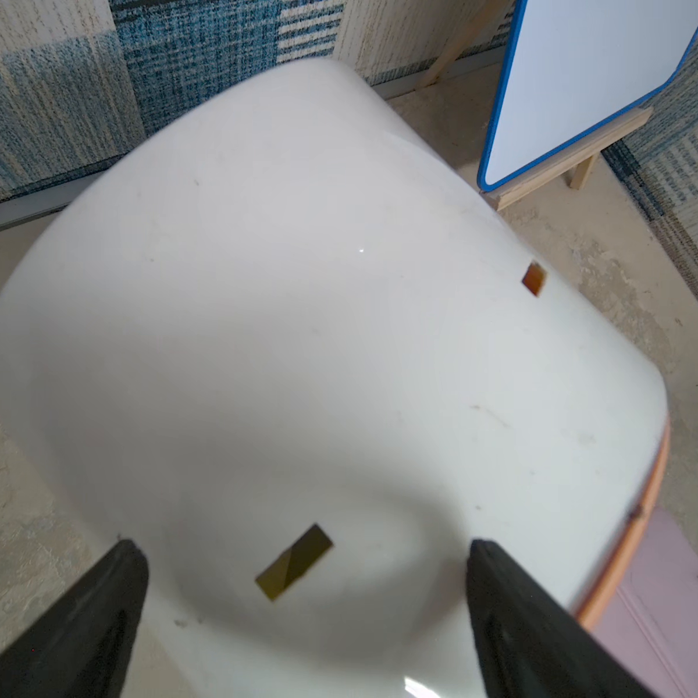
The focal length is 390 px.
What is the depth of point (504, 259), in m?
0.129
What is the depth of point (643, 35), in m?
0.331
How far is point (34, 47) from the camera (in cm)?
27.5
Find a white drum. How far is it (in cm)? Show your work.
Location: (313, 332)
Edges: (143, 143), (464, 582)
Apparent span = sqrt((464 - 143)**2 + (582 - 143)**2) = 544 px
Real span ~ 15.0 cm
Distance = focal length * real span / apparent span = 390 * 15.0 / 544 = 10.8 cm
